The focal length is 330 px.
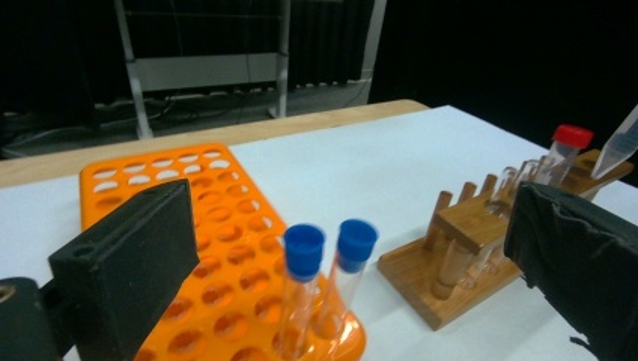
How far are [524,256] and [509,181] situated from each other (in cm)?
16.0

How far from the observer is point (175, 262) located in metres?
0.078

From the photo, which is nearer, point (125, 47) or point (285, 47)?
point (125, 47)

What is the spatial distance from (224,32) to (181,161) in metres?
1.877

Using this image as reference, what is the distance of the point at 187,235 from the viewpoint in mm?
82

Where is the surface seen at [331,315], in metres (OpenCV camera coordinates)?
(0.006, 0.066, 0.160)

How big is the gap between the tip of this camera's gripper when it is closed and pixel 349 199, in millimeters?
244

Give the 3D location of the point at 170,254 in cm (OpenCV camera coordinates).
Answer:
(-3.4, 1.7, 7.6)

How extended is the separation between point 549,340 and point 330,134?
345mm

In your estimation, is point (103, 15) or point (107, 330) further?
point (103, 15)

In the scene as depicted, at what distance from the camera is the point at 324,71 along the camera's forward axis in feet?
8.286

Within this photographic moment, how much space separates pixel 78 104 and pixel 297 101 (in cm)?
128.3

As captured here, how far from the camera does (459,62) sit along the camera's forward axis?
1172 millimetres

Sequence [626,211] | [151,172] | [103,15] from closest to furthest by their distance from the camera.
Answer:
[151,172] → [626,211] → [103,15]

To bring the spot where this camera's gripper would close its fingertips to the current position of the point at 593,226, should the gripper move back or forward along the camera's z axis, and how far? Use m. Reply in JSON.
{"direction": "back", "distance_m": 0.049}

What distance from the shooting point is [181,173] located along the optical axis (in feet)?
0.920

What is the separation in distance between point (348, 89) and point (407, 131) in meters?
2.224

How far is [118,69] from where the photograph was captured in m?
1.859

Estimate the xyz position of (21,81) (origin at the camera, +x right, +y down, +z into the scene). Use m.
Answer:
(-1.330, -0.445, 1.453)

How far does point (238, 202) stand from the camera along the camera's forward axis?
0.255 metres

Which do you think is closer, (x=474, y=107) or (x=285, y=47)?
(x=474, y=107)

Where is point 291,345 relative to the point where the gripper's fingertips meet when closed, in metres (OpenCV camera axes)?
(-0.023, 0.073, 0.046)

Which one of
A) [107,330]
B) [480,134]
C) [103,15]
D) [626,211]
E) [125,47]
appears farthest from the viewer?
[103,15]

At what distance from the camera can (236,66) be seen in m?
1.708

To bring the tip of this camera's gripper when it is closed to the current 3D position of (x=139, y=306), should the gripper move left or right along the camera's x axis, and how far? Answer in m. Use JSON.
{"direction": "left", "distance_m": 0.045}

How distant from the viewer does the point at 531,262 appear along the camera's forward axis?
7.7cm

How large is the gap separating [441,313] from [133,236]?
0.730ft
